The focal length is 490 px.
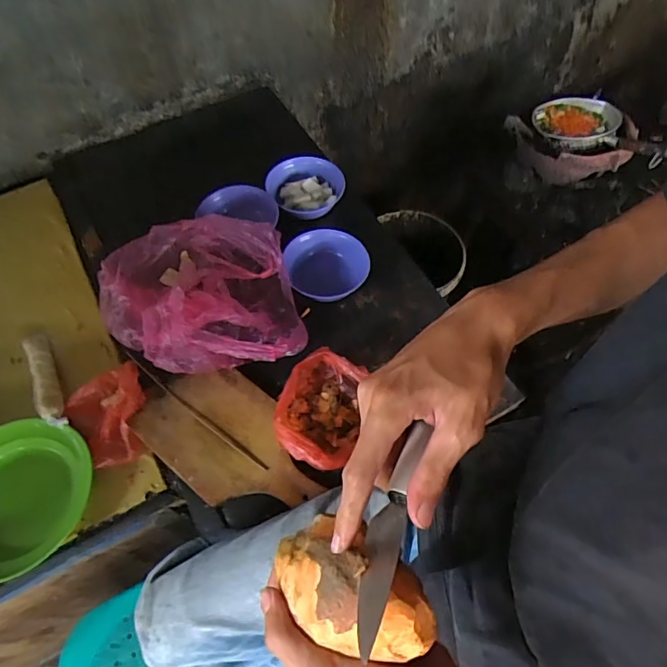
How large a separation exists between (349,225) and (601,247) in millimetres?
663

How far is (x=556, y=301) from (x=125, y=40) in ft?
3.216

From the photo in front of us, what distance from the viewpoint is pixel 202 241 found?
844 mm

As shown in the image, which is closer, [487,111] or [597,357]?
[597,357]

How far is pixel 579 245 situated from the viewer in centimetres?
35.6

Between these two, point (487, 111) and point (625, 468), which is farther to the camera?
point (487, 111)

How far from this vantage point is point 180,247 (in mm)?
867

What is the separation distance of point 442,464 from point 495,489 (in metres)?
0.158

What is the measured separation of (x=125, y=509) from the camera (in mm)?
680

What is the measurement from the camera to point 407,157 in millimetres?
1528

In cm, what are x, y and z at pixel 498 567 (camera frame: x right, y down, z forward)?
(12.8, 18.2, 38.2)

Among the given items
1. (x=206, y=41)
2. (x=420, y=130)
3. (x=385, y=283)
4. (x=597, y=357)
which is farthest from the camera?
(x=420, y=130)

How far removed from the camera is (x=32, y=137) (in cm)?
98.2

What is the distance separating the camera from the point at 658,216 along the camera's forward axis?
358mm

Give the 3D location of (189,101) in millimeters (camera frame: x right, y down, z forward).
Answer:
(-318, -512, 1087)

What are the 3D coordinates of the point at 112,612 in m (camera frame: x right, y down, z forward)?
(-0.312, 0.394, 0.694)

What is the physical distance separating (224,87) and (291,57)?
0.185m

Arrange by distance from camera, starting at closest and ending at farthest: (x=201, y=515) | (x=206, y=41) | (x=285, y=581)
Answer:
(x=285, y=581)
(x=201, y=515)
(x=206, y=41)

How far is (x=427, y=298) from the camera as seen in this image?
0.863 meters

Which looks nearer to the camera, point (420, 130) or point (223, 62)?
point (223, 62)

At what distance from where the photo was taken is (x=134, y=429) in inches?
27.82

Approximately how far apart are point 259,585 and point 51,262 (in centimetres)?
74.0

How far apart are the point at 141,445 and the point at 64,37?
756mm
